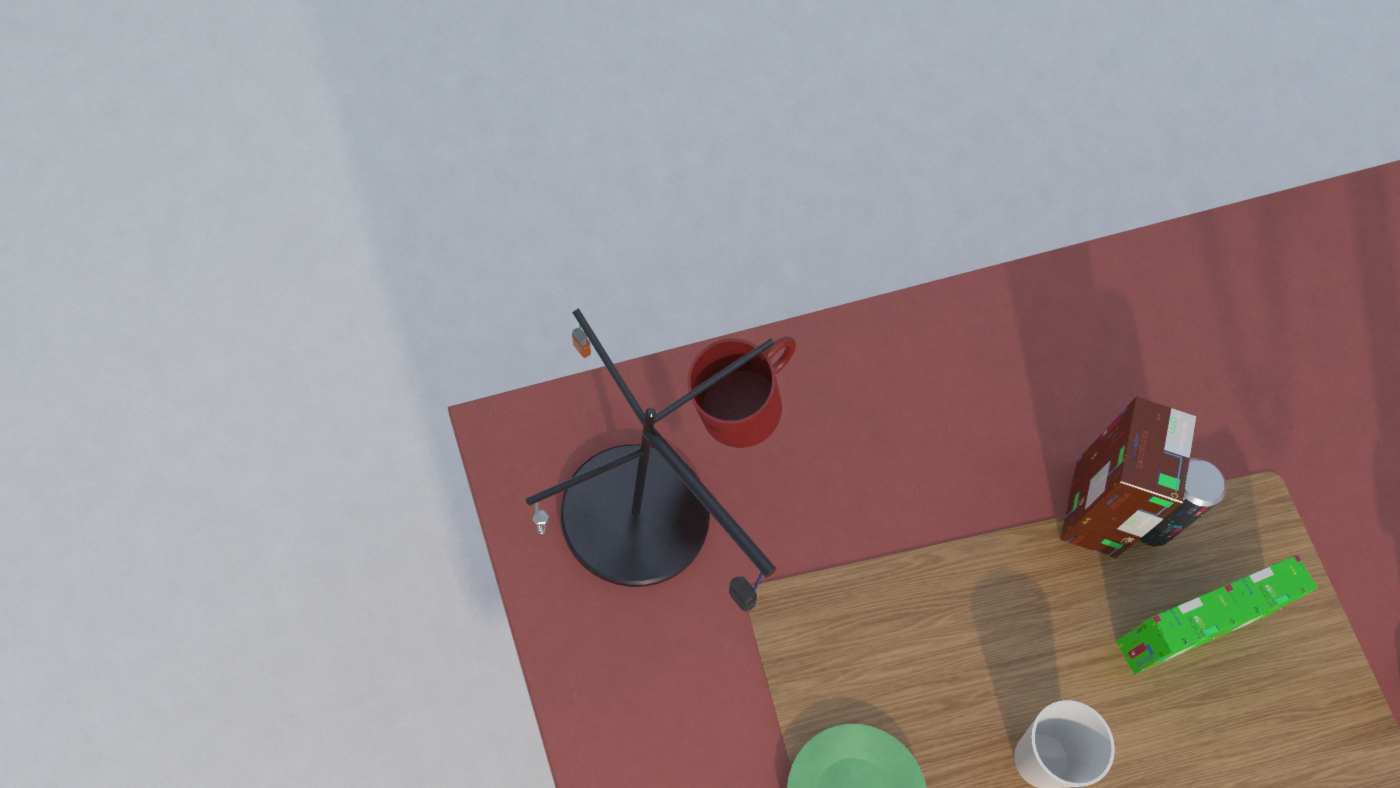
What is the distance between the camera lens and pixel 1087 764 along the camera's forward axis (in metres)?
1.279

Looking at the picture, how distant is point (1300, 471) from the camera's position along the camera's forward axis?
1.500 meters

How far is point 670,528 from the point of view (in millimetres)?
1381

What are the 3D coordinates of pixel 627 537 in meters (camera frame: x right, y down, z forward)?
(-0.076, 0.151, 1.372)

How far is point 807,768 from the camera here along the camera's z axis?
1.285m

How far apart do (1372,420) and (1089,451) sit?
383 millimetres

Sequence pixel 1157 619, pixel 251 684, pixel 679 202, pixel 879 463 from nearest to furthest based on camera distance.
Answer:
pixel 1157 619
pixel 879 463
pixel 251 684
pixel 679 202

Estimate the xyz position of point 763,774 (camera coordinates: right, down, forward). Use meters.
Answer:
(0.063, 0.378, 1.294)

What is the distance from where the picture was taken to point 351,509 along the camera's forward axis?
2306mm

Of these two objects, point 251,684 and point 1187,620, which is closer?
point 1187,620

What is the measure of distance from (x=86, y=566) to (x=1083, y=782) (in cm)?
171.8

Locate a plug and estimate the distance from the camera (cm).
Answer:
[581,342], 119.1 cm

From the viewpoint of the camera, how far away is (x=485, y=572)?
89.76 inches

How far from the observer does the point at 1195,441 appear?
1503 millimetres

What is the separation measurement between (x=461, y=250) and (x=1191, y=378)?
1484 millimetres

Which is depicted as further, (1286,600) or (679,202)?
(679,202)

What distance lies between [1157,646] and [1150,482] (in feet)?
0.559

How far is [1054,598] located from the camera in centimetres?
140.1
